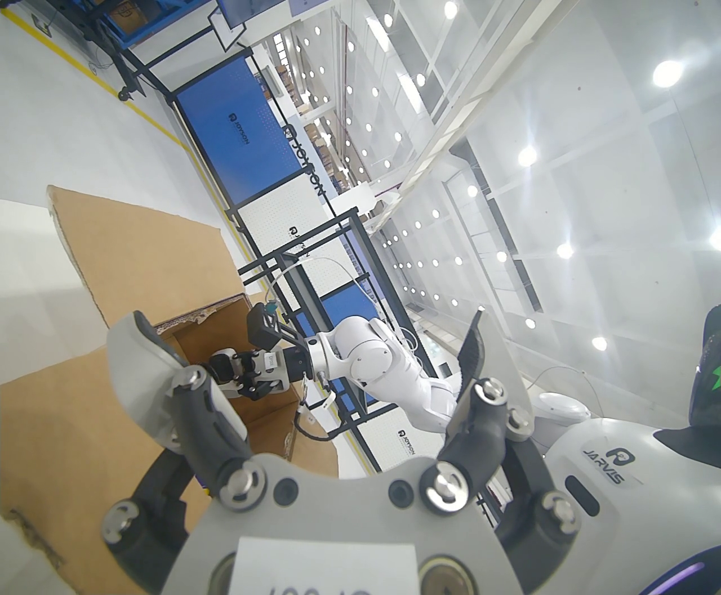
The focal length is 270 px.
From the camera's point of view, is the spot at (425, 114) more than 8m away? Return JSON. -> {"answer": false}
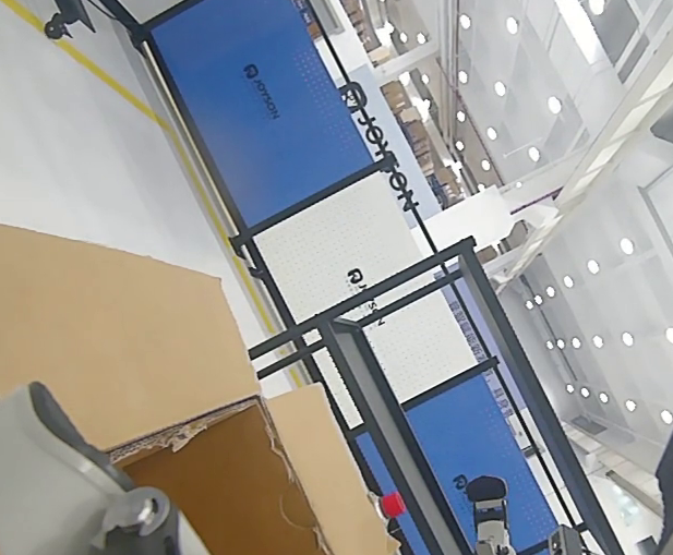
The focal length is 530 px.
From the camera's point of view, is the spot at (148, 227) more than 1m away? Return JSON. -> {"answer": true}
